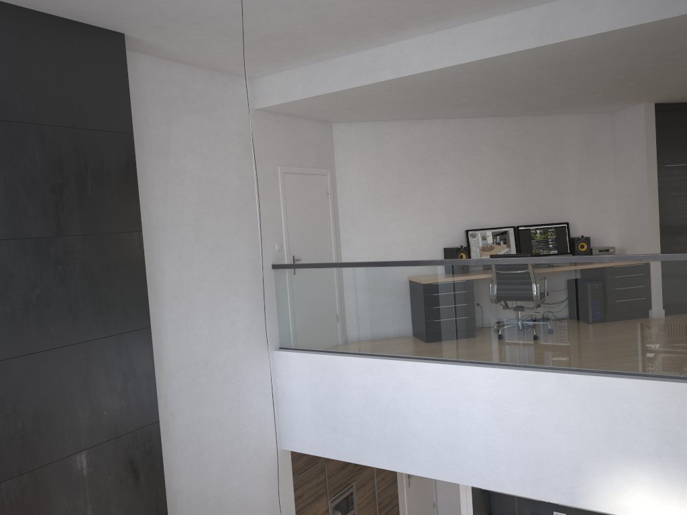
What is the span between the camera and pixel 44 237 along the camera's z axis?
3.88 m

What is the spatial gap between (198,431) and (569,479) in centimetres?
315

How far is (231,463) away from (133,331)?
1.95 m

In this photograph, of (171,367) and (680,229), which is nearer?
(171,367)

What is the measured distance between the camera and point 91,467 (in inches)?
162

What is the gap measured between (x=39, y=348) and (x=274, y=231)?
2881 millimetres

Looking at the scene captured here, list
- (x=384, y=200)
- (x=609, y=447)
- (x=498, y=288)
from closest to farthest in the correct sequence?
(x=609, y=447) < (x=498, y=288) < (x=384, y=200)

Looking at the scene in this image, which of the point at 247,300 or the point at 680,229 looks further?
the point at 680,229

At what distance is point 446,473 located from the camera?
5231mm

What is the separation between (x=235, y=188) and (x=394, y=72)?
1880mm

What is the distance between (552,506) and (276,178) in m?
5.09

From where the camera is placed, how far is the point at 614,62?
517 centimetres

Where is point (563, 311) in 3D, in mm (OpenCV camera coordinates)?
(1719, 423, 4655)

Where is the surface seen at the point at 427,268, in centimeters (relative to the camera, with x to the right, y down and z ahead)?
(74, 10, 527)

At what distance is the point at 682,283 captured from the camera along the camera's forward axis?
4188 millimetres

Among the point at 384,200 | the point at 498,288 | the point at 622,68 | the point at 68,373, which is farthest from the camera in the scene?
the point at 384,200

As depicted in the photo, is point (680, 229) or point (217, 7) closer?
point (217, 7)

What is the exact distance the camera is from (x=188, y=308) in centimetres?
528

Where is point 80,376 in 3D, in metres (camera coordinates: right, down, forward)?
(-1.79, 0.81, 4.06)

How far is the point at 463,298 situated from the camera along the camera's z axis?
5109mm

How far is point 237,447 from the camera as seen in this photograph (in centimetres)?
575

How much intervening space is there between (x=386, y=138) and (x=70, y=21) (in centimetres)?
409

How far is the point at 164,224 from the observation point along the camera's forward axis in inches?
200
